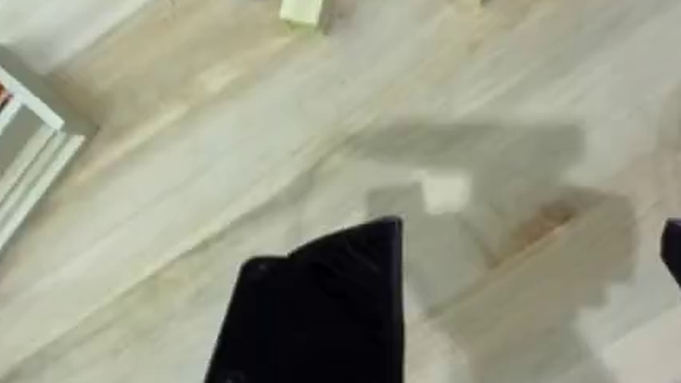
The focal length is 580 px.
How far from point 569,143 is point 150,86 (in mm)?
329

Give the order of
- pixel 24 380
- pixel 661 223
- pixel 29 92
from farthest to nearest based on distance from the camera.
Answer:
pixel 24 380, pixel 29 92, pixel 661 223

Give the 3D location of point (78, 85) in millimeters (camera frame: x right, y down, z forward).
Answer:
(-210, -86, 494)

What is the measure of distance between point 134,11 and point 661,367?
486 mm

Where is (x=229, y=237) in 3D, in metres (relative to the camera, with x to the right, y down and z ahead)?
(-0.085, 0.036, 0.462)

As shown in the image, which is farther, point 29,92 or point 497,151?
point 29,92

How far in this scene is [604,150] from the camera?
403 mm

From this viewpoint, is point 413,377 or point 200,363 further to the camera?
point 200,363

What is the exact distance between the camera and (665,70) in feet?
1.299

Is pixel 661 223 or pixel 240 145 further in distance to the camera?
pixel 240 145

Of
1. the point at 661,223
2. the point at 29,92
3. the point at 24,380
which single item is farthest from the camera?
the point at 24,380

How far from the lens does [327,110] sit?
44.9 centimetres

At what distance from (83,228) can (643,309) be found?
0.435m

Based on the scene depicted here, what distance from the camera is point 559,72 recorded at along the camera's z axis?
0.412 meters

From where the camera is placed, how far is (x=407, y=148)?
43.4cm

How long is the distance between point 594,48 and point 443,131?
0.411 feet

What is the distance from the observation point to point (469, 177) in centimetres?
42.3

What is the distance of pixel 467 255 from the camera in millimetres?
422

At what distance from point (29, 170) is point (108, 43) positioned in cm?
12.0

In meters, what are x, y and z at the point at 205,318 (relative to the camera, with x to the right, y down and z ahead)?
(-0.104, 0.099, 0.463)

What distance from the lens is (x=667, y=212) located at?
392mm

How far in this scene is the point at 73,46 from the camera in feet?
1.630

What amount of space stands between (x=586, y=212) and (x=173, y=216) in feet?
1.037
